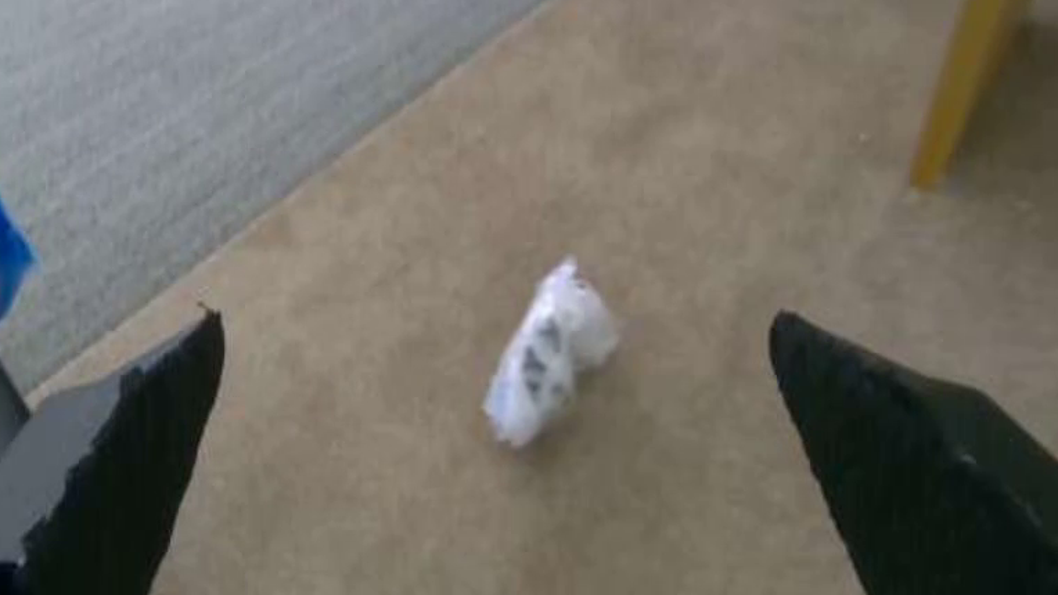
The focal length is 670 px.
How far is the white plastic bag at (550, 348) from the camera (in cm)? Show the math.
Actual size ≈ 12.1 cm
Edges: (491, 419), (596, 294)
Size in the image = √((596 − 491)² + (419 − 294)²) = 163 px
Distance = focal length × actual size ÷ size in the image = 670 × 12.1 ÷ 163 = 49.7 cm
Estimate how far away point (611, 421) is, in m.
0.53
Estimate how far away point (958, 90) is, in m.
0.62
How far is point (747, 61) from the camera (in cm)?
85.8
